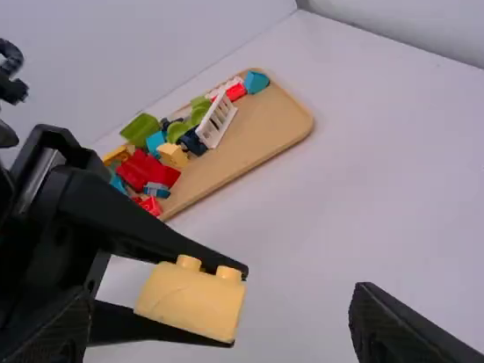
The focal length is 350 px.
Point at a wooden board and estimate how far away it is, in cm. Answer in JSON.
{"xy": [270, 122], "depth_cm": 52.3}
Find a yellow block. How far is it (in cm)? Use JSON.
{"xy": [185, 298], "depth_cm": 11.8}
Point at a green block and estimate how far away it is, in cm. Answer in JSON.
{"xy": [144, 125], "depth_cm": 64.4}
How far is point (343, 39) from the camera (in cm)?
60.1
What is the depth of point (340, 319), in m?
0.288
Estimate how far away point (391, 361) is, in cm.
8.0
